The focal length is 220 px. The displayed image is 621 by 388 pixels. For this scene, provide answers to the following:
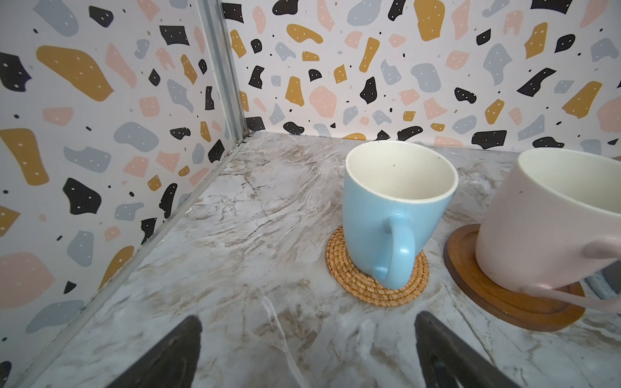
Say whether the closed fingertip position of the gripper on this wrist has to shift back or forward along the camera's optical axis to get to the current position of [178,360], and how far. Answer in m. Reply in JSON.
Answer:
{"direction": "back", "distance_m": 0.017}

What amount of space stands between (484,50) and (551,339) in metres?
0.393

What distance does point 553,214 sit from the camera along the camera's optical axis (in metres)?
0.145

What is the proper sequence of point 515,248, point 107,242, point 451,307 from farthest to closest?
point 107,242 > point 451,307 > point 515,248

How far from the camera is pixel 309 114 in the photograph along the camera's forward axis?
1.572 ft

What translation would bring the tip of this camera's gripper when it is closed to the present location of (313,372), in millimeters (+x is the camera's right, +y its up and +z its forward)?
(6, -71, 75)

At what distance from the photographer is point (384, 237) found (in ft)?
0.537

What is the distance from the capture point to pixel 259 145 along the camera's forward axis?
17.40 inches

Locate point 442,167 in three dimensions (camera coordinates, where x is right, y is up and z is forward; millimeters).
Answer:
(111, 28, 177)

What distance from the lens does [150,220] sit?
34.1 centimetres

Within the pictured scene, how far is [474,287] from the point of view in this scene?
0.204m

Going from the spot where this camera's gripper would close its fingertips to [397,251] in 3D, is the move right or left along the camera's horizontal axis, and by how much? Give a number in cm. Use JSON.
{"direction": "right", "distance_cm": 5.6}

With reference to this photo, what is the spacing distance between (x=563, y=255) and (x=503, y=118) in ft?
1.201

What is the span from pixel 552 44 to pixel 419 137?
211 mm

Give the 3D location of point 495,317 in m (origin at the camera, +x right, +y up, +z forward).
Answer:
(0.169, -0.094, 0.194)

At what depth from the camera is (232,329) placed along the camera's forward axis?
193mm

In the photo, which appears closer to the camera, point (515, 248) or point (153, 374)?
point (153, 374)

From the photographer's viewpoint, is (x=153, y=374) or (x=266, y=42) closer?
(x=153, y=374)

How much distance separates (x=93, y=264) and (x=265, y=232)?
0.215 meters

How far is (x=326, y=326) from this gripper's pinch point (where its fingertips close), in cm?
11.2

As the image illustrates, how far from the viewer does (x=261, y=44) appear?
41.7cm

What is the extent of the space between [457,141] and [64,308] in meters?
0.657

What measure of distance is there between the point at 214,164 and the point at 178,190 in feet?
0.356

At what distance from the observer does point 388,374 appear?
167 millimetres

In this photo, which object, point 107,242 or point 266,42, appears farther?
point 266,42

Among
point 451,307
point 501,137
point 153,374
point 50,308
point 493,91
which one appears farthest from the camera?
point 501,137

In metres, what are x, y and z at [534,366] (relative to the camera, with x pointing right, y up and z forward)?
(0.176, -0.116, 0.167)
